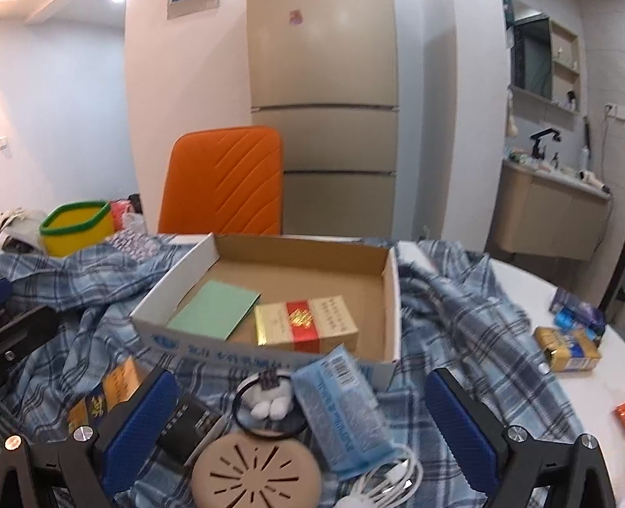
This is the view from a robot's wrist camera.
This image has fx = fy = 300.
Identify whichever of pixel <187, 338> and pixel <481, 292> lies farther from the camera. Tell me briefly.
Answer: Looks like pixel <481, 292>.
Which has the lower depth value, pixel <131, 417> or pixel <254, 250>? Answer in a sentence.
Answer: That would be pixel <131, 417>.
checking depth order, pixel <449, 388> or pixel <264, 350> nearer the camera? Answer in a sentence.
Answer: I'd say pixel <449, 388>.
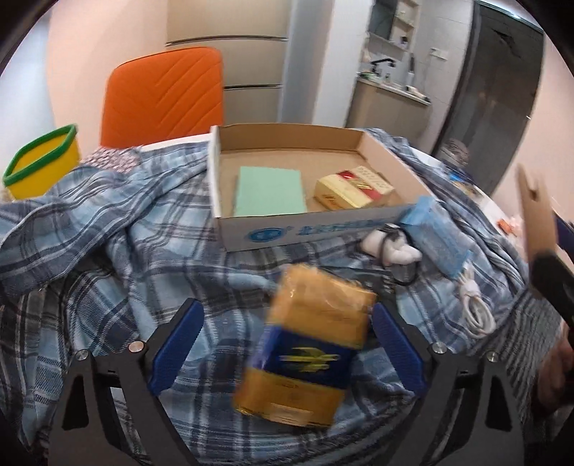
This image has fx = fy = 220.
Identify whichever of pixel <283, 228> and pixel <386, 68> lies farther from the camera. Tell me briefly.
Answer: Looks like pixel <386, 68>.
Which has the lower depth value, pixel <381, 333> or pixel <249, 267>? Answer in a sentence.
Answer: That would be pixel <381, 333>.
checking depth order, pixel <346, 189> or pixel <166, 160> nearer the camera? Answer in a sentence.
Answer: I'd say pixel <346, 189>.
